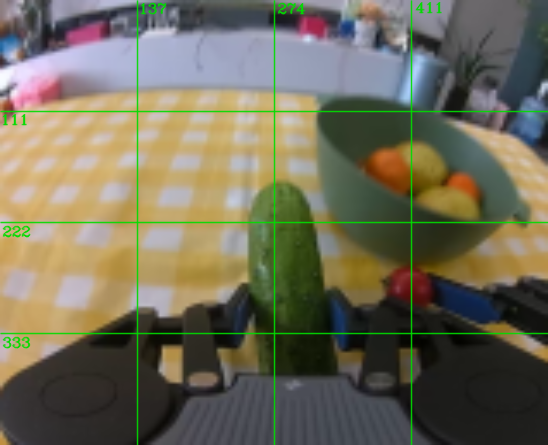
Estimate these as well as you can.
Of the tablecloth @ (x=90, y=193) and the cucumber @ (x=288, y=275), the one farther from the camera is the tablecloth.
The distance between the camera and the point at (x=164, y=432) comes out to four centimetres.
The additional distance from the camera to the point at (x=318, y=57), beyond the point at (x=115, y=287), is one hundred twenty-five centimetres.
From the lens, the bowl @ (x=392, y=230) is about nineteen centimetres away.
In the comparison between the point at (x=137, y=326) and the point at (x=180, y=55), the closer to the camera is the point at (x=137, y=326).
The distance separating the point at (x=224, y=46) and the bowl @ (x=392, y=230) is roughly one hundred fifty-two centimetres.
